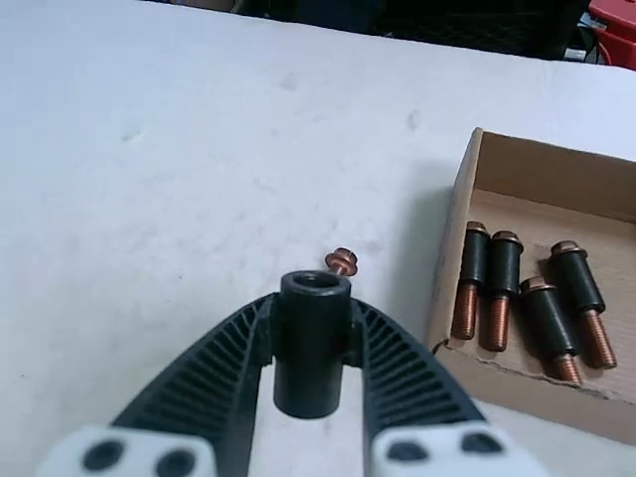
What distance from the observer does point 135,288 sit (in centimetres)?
26.2

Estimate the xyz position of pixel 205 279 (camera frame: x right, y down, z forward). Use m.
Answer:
(-0.072, 0.025, 0.268)

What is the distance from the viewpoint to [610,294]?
0.269m

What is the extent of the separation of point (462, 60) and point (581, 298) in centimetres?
26.6

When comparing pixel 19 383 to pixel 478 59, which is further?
pixel 478 59

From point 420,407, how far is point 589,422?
175 millimetres

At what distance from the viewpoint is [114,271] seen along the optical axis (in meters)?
0.268

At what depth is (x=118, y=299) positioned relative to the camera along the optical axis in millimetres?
257

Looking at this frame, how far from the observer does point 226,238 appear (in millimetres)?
287

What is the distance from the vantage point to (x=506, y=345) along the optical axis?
0.243 meters

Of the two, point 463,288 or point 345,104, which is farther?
point 345,104

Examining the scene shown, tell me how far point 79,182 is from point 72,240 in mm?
53

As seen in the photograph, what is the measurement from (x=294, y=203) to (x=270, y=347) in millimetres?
191

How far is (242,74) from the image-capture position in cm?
40.9

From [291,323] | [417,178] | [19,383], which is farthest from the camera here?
[417,178]

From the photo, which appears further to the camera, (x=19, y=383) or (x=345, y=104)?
(x=345, y=104)

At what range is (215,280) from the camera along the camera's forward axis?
0.268 meters

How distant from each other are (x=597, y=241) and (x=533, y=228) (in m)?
0.041

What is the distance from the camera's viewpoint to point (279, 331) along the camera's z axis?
0.127 metres

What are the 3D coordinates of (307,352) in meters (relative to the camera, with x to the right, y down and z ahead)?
(-0.005, 0.031, 0.124)

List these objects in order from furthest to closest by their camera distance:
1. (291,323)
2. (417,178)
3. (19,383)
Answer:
(417,178) > (19,383) > (291,323)

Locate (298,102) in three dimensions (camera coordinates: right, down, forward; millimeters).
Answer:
(-23, -115, 379)

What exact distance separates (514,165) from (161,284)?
23.2 cm
